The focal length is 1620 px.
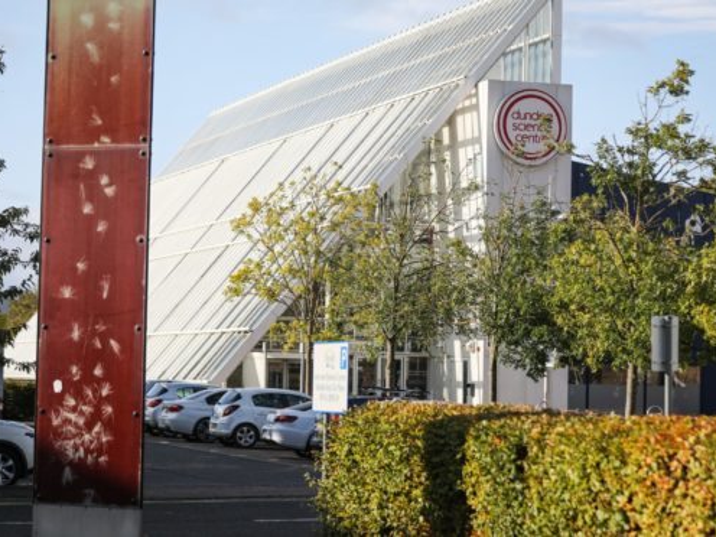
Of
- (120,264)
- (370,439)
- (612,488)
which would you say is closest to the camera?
(120,264)

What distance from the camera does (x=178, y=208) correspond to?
76.9 metres

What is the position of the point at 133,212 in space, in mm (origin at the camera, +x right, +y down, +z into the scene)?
(-998, -247, 7189)

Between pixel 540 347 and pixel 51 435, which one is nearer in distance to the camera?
pixel 51 435

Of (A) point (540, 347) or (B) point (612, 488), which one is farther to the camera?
(A) point (540, 347)

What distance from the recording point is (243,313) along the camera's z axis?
56.4 meters

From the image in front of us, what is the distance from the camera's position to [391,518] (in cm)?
1220

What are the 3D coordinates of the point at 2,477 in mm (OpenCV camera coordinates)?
(-4929, 2889, 22392)

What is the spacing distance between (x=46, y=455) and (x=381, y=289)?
3625 cm

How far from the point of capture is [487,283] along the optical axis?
4243 centimetres

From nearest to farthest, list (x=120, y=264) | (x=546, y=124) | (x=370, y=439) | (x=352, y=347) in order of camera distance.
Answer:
(x=120, y=264) → (x=370, y=439) → (x=546, y=124) → (x=352, y=347)

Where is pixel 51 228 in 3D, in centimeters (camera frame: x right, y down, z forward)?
(-137, -18, 723)

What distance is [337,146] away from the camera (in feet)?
203

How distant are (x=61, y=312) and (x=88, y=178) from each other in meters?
0.61

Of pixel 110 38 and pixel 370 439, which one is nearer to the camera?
pixel 110 38

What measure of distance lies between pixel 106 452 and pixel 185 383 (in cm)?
3794

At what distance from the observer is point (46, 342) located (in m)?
7.25

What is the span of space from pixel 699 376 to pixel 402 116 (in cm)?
1438

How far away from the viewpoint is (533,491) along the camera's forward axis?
31.7ft

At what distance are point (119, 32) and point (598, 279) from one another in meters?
28.4

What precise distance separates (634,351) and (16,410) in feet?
52.1

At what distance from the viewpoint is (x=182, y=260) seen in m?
68.6

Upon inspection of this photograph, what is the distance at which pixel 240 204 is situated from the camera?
65721mm
